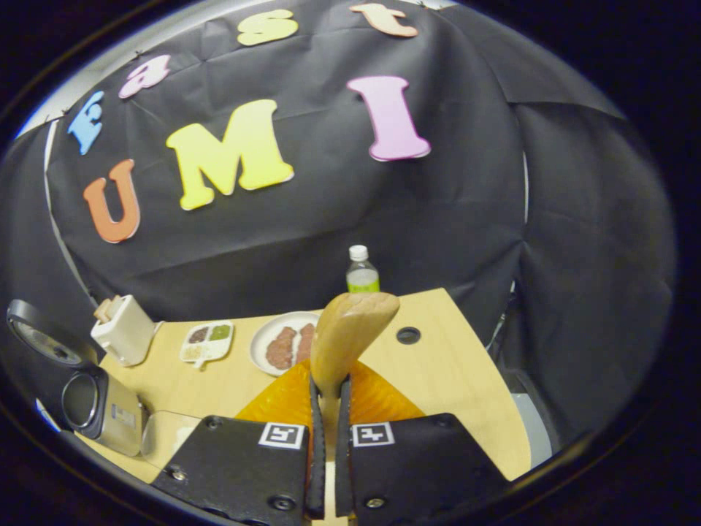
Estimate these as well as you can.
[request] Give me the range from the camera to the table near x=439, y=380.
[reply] 35.5 cm from the camera.
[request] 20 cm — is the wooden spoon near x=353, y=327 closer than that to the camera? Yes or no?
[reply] yes
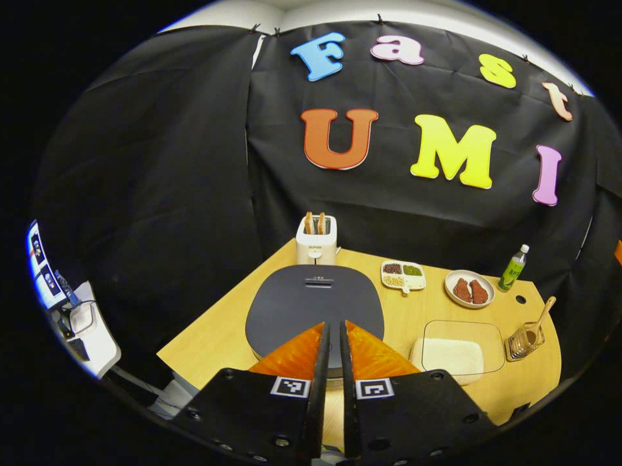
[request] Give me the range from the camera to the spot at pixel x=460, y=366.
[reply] 24.2 cm from the camera.
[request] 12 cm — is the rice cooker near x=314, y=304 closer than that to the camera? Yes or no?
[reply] no
